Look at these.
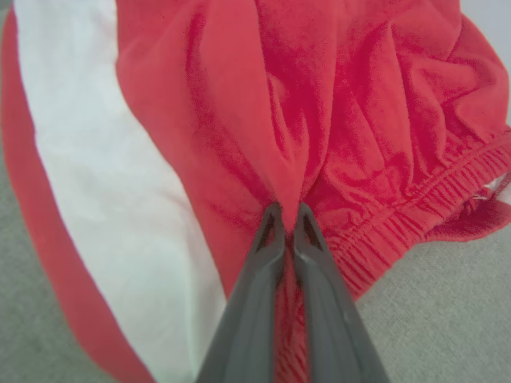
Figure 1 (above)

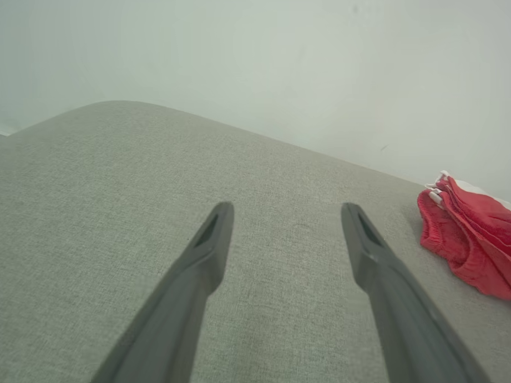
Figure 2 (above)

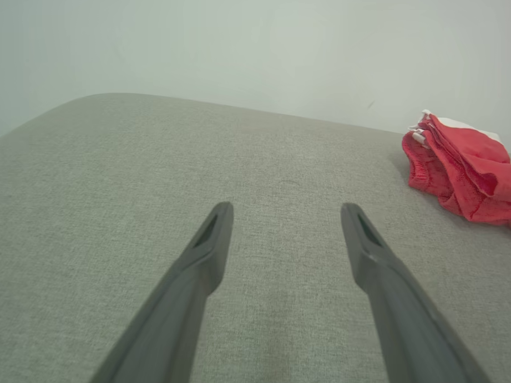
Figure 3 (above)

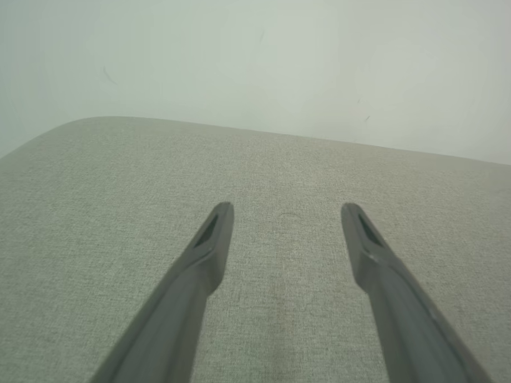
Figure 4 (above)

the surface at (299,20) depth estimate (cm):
54.0
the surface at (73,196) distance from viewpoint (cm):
27.3
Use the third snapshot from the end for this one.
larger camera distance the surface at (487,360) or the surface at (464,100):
surface at (464,100)
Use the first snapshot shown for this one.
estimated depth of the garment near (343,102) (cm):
12.8
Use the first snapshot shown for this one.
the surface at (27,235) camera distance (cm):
9.0
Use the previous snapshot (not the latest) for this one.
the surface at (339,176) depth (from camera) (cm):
30.4
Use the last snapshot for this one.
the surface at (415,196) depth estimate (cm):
31.3
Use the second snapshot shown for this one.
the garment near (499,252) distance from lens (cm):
22.6
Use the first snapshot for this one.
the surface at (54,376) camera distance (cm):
8.1
